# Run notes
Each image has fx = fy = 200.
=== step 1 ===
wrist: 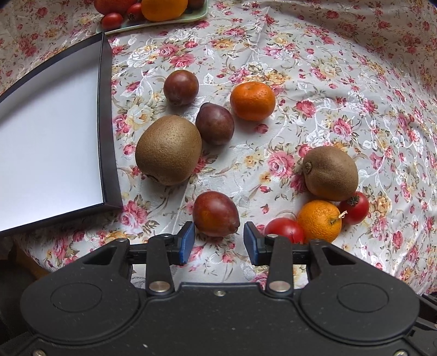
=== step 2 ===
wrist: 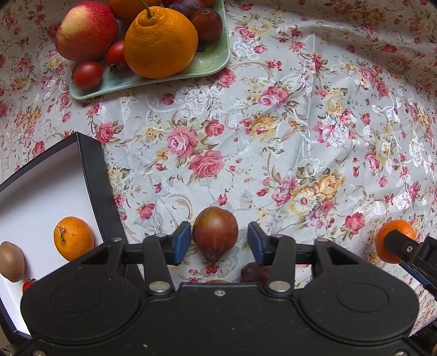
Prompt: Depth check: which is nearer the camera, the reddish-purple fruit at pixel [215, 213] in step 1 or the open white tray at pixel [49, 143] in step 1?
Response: reddish-purple fruit

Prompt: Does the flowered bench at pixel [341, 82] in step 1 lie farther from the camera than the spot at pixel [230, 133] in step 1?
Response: yep

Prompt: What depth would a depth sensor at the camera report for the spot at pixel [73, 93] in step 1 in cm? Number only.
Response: 19.4

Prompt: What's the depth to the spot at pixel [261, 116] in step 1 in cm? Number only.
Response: 18.1

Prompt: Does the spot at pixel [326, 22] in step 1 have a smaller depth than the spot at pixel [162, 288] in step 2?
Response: nope

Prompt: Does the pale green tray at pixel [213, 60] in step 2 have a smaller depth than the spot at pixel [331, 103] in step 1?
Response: yep

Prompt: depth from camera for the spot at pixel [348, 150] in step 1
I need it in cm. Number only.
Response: 19.9

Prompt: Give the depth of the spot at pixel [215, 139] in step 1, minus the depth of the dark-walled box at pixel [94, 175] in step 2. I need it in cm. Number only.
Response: 3.0

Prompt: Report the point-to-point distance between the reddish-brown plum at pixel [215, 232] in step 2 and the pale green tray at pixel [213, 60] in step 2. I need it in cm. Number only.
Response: 16.2

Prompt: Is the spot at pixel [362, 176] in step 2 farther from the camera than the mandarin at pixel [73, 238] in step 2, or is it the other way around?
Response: spot at pixel [362, 176] in step 2

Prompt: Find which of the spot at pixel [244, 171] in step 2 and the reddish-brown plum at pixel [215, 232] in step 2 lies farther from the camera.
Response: spot at pixel [244, 171] in step 2

